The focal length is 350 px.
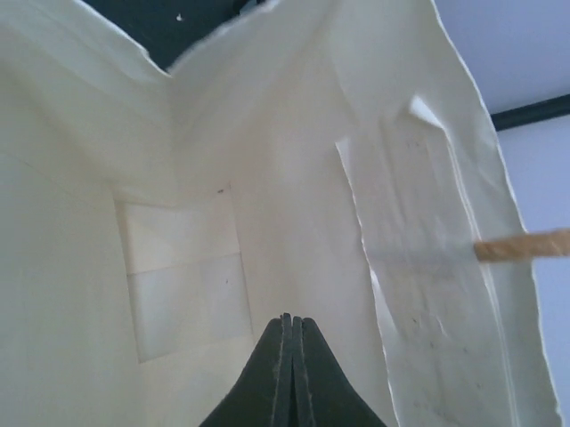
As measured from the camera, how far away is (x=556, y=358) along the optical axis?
20.23 inches

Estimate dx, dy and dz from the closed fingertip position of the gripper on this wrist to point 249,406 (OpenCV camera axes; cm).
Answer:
(-0.8, -0.2, -4.0)

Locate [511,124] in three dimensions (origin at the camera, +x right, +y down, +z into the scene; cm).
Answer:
(49.2, -19.4, 73.6)

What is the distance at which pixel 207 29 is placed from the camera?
38.7cm

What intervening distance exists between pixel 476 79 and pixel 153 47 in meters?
0.639

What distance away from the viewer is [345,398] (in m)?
0.057

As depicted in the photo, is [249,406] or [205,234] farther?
[205,234]

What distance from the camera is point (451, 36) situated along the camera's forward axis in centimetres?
63.3

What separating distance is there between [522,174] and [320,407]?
2.603 ft

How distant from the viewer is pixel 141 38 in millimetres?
331

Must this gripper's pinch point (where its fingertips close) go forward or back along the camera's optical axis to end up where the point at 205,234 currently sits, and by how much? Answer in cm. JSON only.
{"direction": "forward", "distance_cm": 12.0}

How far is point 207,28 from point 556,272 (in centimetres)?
63.9

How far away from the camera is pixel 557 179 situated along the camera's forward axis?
63.7 cm

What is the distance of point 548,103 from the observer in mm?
691

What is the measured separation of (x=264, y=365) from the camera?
0.068m

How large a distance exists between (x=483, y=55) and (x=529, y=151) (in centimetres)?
21.7

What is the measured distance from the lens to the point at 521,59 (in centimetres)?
63.4

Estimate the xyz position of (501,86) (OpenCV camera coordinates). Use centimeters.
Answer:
(44.4, -25.8, 69.3)

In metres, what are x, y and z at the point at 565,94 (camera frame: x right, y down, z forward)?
(0.553, -0.233, 0.670)

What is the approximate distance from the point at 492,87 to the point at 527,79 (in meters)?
0.059

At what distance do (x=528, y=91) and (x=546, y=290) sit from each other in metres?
0.394
